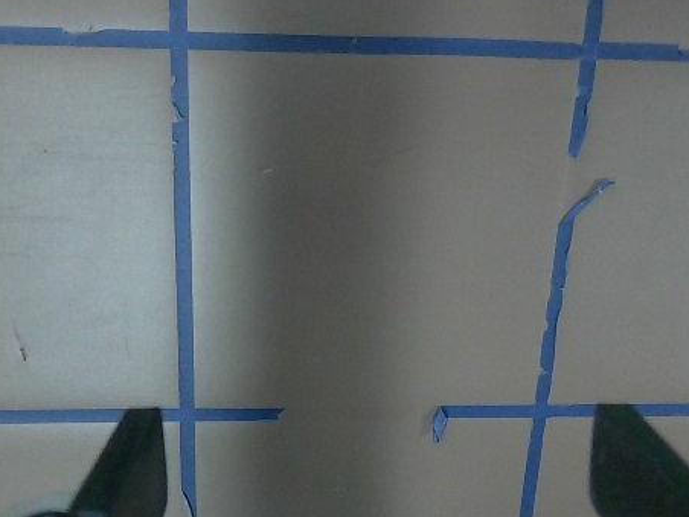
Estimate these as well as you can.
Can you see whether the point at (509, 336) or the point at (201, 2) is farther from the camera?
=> point at (509, 336)
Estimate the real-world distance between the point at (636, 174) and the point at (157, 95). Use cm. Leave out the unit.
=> 29.4
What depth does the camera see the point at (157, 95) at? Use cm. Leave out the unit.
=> 40.5
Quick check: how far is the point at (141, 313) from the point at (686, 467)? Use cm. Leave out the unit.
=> 37.3
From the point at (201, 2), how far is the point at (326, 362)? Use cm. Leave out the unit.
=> 23.3
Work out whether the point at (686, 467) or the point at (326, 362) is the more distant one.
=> point at (326, 362)
